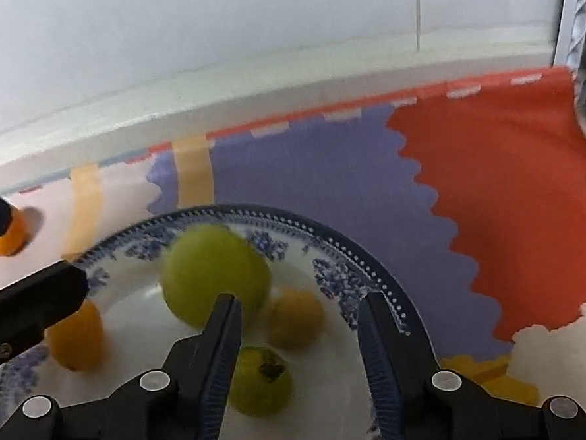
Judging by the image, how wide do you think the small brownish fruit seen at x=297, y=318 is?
27 millimeters
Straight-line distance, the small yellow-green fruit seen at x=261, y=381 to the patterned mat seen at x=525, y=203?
181 millimeters
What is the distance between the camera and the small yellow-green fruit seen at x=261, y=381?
144 millimeters
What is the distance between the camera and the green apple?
161 millimeters
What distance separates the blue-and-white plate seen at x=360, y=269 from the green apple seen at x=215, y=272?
70 millimeters
